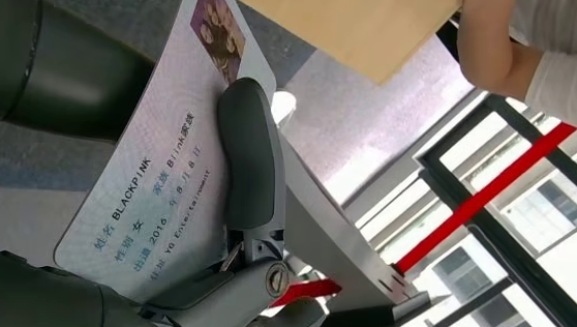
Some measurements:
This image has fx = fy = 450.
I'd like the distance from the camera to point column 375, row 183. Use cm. 356.9 cm
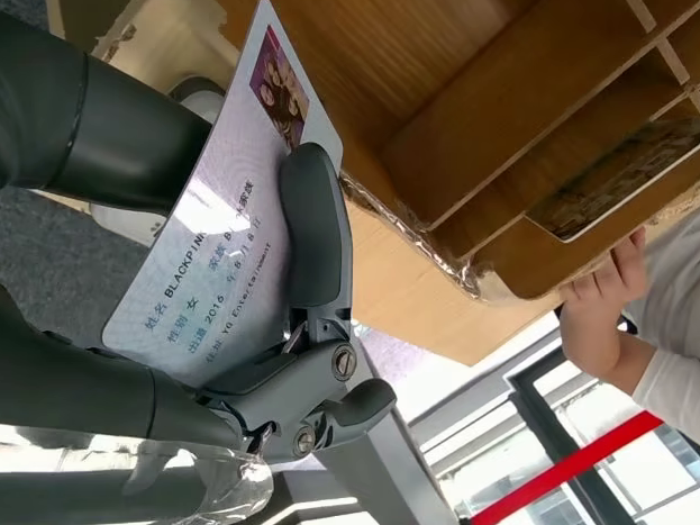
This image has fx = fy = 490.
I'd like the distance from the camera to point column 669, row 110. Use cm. 19.5 cm
